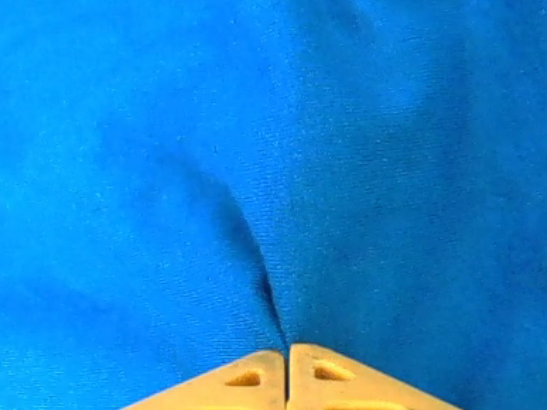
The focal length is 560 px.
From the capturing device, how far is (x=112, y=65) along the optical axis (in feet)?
0.434

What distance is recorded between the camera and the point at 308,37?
0.114 m

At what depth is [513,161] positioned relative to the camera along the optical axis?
110mm

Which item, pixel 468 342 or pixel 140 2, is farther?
pixel 140 2

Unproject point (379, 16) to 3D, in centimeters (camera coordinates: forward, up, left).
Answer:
(11.4, 4.0, -2.2)

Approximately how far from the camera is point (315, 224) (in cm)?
10.9

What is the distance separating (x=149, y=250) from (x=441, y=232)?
6.1cm

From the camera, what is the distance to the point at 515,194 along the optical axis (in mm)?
110

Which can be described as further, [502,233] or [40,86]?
[40,86]

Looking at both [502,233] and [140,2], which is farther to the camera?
[140,2]

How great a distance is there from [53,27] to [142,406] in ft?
0.340

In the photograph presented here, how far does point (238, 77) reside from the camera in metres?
0.119

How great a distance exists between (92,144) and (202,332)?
51 mm

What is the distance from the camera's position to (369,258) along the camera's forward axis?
10.9cm

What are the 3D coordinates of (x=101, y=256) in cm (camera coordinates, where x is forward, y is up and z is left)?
(12.5, -1.1, 3.8)

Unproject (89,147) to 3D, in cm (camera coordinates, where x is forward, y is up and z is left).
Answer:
(13.0, 1.3, 4.3)

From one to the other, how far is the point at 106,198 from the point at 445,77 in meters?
0.078

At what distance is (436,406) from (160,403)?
3.6 centimetres

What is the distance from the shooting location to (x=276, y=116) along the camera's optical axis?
11.3cm

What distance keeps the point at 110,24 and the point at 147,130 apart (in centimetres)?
3.0

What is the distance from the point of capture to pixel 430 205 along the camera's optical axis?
0.110m
